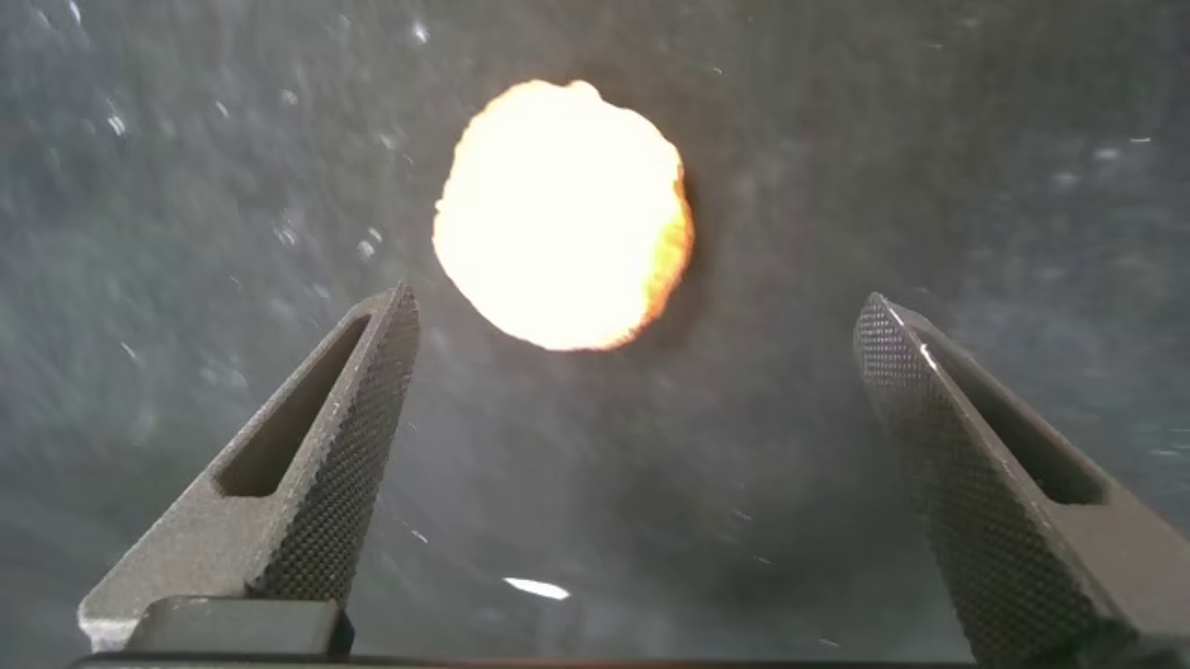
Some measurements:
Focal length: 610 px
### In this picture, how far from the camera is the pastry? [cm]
roughly 15.9 centimeters

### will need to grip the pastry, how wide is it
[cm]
roughly 7.4 centimeters

